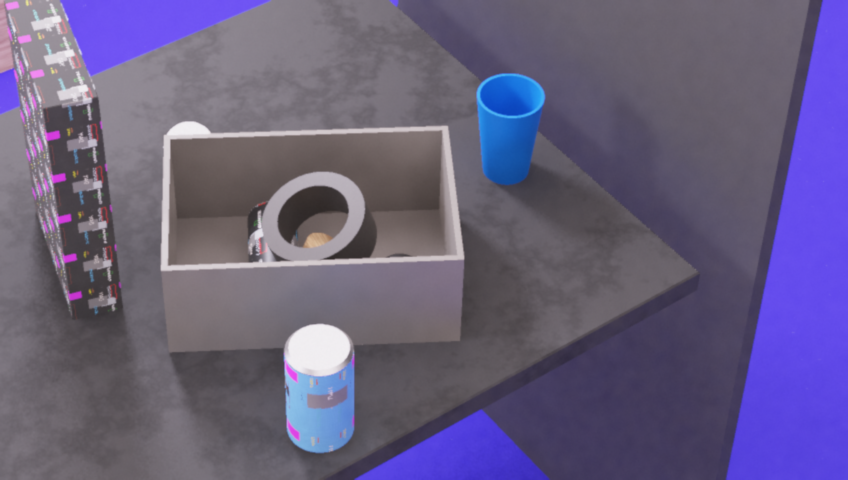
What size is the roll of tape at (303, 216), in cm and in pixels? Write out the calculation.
Physical size ≈ 11.3 cm
Edges: (262, 218), (371, 214)
Apparent size = sqrt((371 - 262)^2 + (218 - 214)^2) = 109 px
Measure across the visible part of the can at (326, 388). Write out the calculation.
Physical size ≈ 6.4 cm
Edges: (286, 388), (353, 388)
Apparent size = 353 - 286 = 67 px
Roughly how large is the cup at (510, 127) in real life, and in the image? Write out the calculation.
Physical size ≈ 12.3 cm
Edges: (510, 74), (510, 184)
Apparent size = 184 - 74 = 110 px
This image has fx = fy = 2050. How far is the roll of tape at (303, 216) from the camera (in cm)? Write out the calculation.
Depth = focal length * physical size / apparent size = 2050 * 11.3 / 109 = 212.5 cm
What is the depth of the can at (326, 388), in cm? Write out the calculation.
Depth = focal length * physical size / apparent size = 2050 * 6.4 / 67 = 195.8 cm
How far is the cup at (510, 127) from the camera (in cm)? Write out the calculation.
Depth = focal length * physical size / apparent size = 2050 * 12.3 / 110 = 229.2 cm
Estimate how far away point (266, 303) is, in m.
2.07
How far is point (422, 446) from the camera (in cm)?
293.4
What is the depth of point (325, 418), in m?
1.98
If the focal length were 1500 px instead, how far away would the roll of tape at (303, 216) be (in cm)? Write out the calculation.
Depth = focal length * physical size / apparent size = 1500 * 11.3 / 109 = 155.5 cm
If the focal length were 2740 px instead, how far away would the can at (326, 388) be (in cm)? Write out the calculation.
Depth = focal length * physical size / apparent size = 2740 * 6.4 / 67 = 261.7 cm
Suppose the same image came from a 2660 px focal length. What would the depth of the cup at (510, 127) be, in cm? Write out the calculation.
Depth = focal length * physical size / apparent size = 2660 * 12.3 / 110 = 297.4 cm
